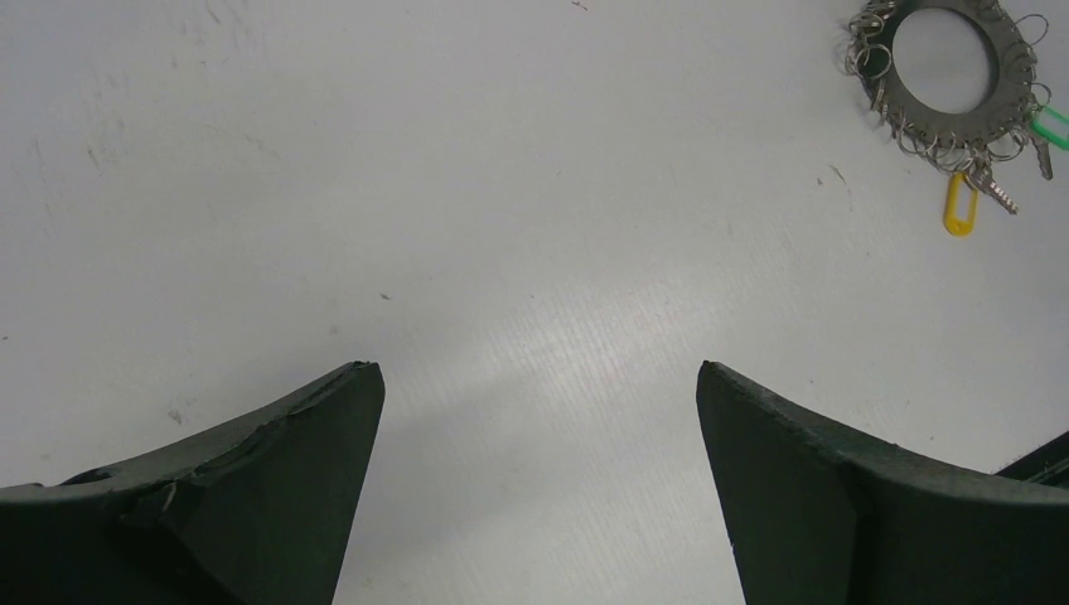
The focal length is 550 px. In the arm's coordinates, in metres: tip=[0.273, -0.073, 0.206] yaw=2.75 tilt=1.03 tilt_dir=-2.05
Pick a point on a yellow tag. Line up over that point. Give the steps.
Yellow tag: at (959, 227)
Spot straight below the gripper: (493, 383)
Gap right in the image ≈ 0.322 m
Gap up in the image ≈ 0.108 m
Image right, in the arm's axes = (cos(yaw), sin(yaw)) = (cos(2.75), sin(2.75)) = (-0.924, 0.382)
Image up, in the arm's axes = (-sin(yaw), cos(yaw)) = (-0.382, -0.924)
Move = gap right * image right + gap up * image up = 0.322 * (-0.924, 0.382) + 0.108 * (-0.382, -0.924) = (-0.339, 0.023) m
Goal = tip + move = (0.273, -0.073) + (-0.339, 0.023) = (-0.066, -0.050) m
Distance to move = sqrt((-0.339)^2 + 0.023^2) = 0.340 m
Lined up before the move (within 0.02 m)? 0.340 >= 0.02, so no
